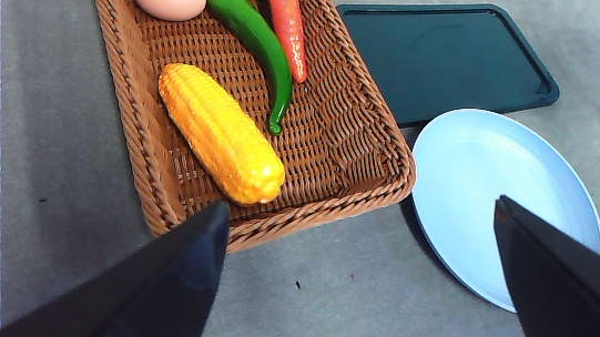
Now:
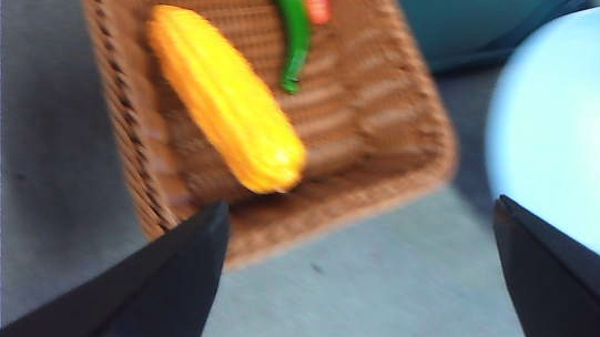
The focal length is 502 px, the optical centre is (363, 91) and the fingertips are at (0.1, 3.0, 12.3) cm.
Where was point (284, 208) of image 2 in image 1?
[269, 216]
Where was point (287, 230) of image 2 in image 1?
[271, 227]
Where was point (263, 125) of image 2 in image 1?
[252, 147]
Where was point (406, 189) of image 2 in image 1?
[374, 197]
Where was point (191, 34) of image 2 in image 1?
[192, 80]
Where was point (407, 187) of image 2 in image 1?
[375, 196]
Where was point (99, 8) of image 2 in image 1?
[121, 58]
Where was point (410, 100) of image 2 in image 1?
[376, 133]
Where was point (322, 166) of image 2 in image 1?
[303, 197]
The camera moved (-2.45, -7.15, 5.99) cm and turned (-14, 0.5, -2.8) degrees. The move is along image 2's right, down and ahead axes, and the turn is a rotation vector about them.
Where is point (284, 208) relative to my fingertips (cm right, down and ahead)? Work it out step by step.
Same point in image 1: (269, 216)
Lens distortion: small
Without the rotation = (269, 216) rotated by (14, -0.5, 2.8) degrees = (264, 86)
Shift in y = 86 - 208 = -122 px
Pixels from centre = 86 - 91 = -5 px
Depth = (focal length * move down - pixels from centre * move ahead) / shift = (502 * (-7.15) - (-5) * 5.99) / (-122) = (-3589.3 - (-29.95)) / (-122) = -3559.35 / (-122) = 29.2 cm
Right of the camera = (x - centre x) * depth / focal length = (284 - 363) * 29.2 / 502 = -4.6 cm
Down from the camera = (y - centre y) * depth / focal length = (208 - 91) * 29.2 / 502 = 6.8 cm
Offset = (right, down, depth) - fingertips = (-4.6, 6.8, 29.2) - (0.1, 3.0, 12.3) = (-4.7, 3.8, 16.9) cm
Between the fingers? no
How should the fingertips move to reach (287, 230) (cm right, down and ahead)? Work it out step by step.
Same point in image 1: (271, 227)
Lens distortion: small
Without the rotation = (271, 227) rotated by (14, -0.5, 2.8) degrees = (266, 97)
Shift in y = 97 - 230 = -133 px
Pixels from centre = 97 - 91 = 6 px
Depth = (focal length * move down - pixels from centre * move ahead) / shift = (502 * (-7.15) - 6 * 5.99) / (-133) = (-3589.3 - 35.94) / (-133) = -3625.24 / (-133) = 27.3 cm
Right of the camera = (x - centre x) * depth / focal length = (287 - 363) * 27.3 / 502 = -4.1 cm
Down from the camera = (y - centre y) * depth / focal length = (230 - 91) * 27.3 / 502 = 7.6 cm
Offset = (right, down, depth) - fingertips = (-4.1, 7.6, 27.3) - (0.1, 3.0, 12.3) = (-4.2, 4.6, 15.0) cm
Between the fingers? no
